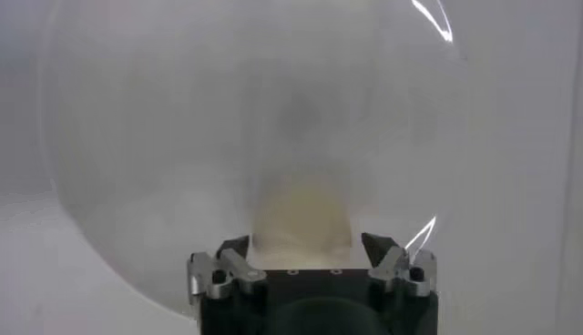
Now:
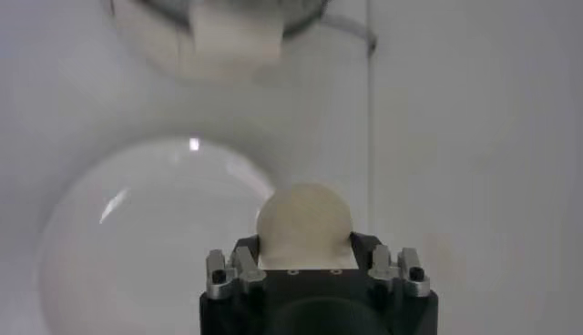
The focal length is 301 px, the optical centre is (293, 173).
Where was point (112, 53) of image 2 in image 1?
out of view
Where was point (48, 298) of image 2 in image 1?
[66, 177]
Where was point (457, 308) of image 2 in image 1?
out of view
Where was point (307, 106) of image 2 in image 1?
out of view
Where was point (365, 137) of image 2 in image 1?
out of view
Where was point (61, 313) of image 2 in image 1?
[92, 206]
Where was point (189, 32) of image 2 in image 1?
out of view
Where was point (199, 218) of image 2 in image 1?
[309, 60]
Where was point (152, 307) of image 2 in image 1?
[239, 209]
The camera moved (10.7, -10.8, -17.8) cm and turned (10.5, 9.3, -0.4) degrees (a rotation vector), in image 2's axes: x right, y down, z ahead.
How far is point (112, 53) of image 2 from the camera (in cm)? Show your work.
Match in image 1: out of view, so can't triangulate
Depth by eye ≈ 39.3 cm
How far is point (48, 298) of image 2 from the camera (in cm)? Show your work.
Match in image 1: (66, 177)
Lens distortion: small
Corrected for the turn = (66, 177) rotated by (-10.5, -9.3, 0.4) degrees = (-29, 236)
Shift in x = -29 - 48 = -77 px
Pixels from centre = -29 - 293 = -322 px
Depth = (focal length × move right - pixels from centre × move ahead) / shift = (301 × 10.7 - (-322) × (-17.8)) / (-77) = (3220.7 - 5731.6) / (-77) = -2510.9 / (-77) = 32.6 cm
